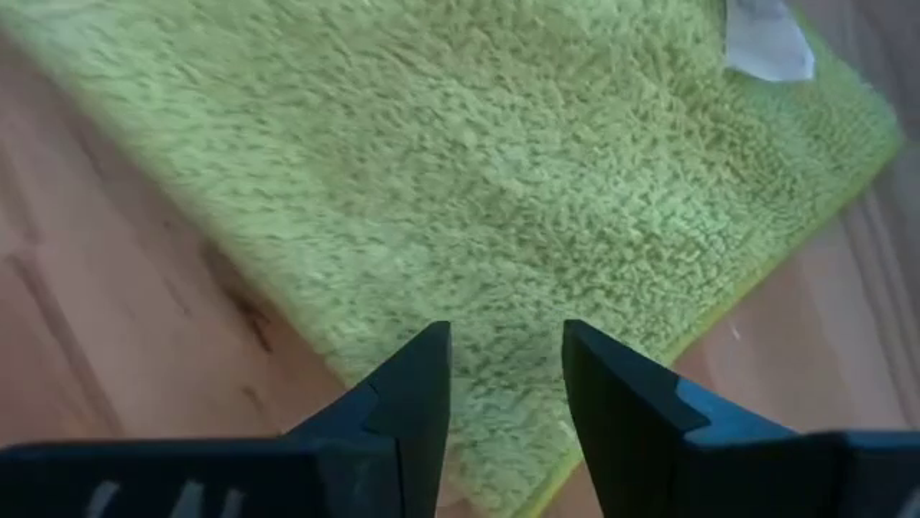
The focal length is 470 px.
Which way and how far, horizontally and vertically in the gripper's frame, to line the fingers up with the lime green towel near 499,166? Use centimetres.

It's 0.1 cm left and 3.5 cm up in the gripper's frame.

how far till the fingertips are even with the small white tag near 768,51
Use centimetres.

Estimated 4.8 cm.

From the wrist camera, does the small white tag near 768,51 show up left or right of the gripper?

right

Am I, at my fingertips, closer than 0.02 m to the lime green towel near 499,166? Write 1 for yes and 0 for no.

0

